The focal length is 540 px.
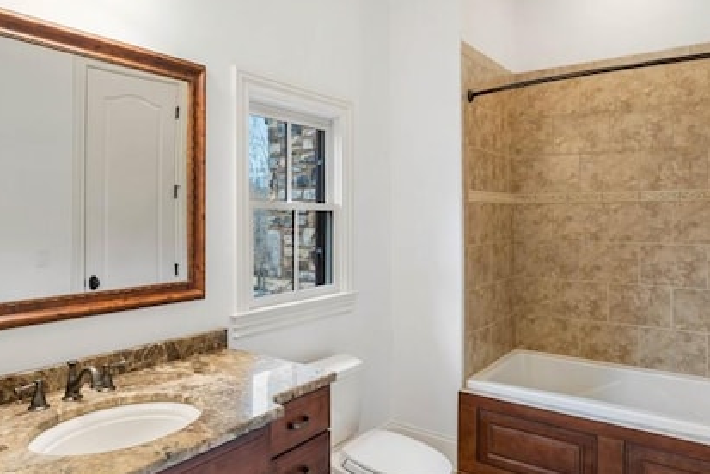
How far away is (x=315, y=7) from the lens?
2515 mm

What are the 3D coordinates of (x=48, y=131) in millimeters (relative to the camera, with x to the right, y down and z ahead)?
(-912, -315, 1549)

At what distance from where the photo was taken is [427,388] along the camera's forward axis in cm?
301

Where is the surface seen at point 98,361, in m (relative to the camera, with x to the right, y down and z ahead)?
(-0.80, 0.38, 1.65)

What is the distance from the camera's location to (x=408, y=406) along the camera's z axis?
3.07 meters

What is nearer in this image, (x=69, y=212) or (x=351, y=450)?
(x=69, y=212)

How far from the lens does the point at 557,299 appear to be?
352 centimetres

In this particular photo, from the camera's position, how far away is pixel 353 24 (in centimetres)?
277

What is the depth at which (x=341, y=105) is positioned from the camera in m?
2.67

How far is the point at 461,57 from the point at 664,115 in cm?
124

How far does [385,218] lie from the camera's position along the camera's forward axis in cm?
307

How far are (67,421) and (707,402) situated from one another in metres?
3.13

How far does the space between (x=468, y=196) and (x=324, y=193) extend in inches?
31.0

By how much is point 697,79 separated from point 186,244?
2867 millimetres

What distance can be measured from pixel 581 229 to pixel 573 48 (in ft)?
3.65

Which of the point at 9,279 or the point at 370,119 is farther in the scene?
the point at 370,119

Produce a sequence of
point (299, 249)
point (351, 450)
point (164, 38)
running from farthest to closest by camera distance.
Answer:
point (299, 249)
point (351, 450)
point (164, 38)

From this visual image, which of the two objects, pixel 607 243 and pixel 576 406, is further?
pixel 607 243

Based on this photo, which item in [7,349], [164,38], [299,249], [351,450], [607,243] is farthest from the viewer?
[607,243]

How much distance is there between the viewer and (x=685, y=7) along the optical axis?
10.2 feet

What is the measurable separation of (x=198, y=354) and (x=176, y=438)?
72 cm

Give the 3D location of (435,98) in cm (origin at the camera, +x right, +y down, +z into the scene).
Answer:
(43, -75, 293)

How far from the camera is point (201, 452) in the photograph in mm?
1281
